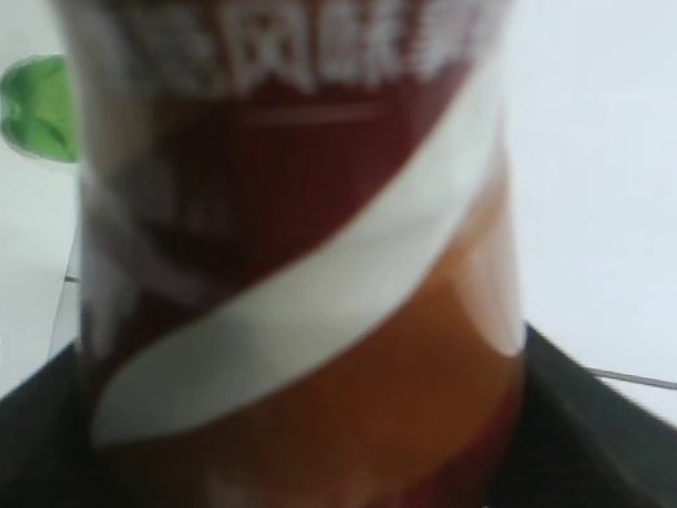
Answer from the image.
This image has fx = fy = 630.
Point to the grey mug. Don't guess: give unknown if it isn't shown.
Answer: unknown
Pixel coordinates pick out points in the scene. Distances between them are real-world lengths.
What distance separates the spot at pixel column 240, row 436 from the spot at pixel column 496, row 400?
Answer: approximately 3.4 centimetres
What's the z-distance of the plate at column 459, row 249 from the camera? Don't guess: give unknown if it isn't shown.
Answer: unknown
